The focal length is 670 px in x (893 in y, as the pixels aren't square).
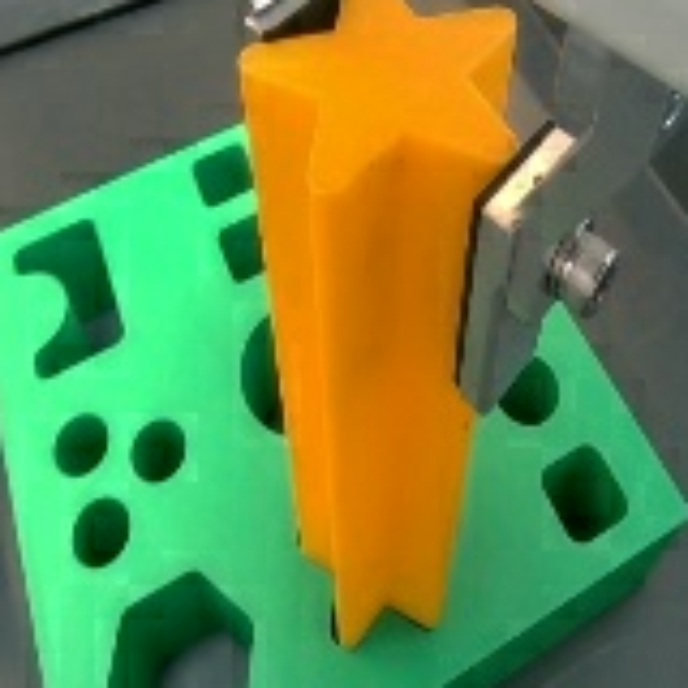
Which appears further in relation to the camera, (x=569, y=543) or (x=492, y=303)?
(x=569, y=543)

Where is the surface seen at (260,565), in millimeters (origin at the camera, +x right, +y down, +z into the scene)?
(-30, 61, 241)

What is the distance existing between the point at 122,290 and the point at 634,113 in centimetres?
25.1

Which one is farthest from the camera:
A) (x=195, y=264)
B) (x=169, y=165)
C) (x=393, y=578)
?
(x=169, y=165)

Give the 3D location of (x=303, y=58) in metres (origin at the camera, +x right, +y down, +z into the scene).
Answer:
(-0.008, -0.040, 0.130)

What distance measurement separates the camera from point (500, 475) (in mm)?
255

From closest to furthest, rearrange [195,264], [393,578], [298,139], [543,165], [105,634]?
1. [543,165]
2. [298,139]
3. [393,578]
4. [105,634]
5. [195,264]

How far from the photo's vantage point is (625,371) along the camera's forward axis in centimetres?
33.3

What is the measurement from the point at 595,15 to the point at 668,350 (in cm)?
29.5

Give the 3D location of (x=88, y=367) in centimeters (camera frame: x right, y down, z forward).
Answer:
(-10.7, 0.8, 28.3)

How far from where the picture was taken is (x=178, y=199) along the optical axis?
326 millimetres

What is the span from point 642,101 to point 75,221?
286 millimetres

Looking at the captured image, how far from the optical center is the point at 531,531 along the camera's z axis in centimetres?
24.4

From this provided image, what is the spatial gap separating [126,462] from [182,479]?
0.023 meters

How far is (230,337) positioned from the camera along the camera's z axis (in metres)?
0.288

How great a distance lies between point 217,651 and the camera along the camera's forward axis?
27.6 cm

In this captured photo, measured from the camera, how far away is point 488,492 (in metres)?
0.252

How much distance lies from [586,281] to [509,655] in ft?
0.544

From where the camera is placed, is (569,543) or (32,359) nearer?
(569,543)

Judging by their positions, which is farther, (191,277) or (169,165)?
(169,165)

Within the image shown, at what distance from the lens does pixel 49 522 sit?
251mm

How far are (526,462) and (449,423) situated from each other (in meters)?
0.114

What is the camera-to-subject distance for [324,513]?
0.206m
